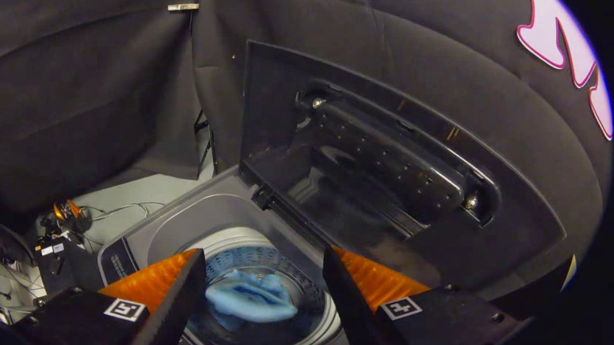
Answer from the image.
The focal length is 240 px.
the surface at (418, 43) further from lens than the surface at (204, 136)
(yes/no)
no
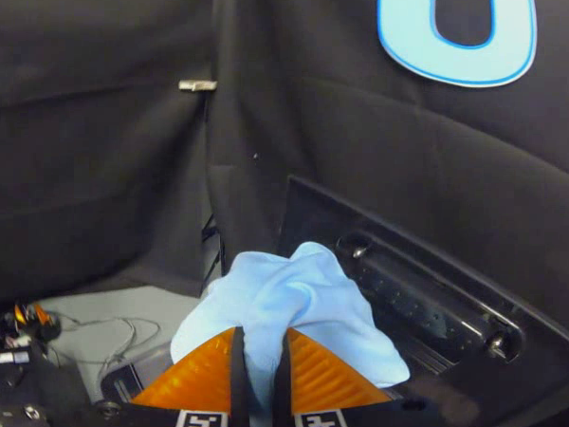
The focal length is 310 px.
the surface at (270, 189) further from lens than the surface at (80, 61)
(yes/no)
yes
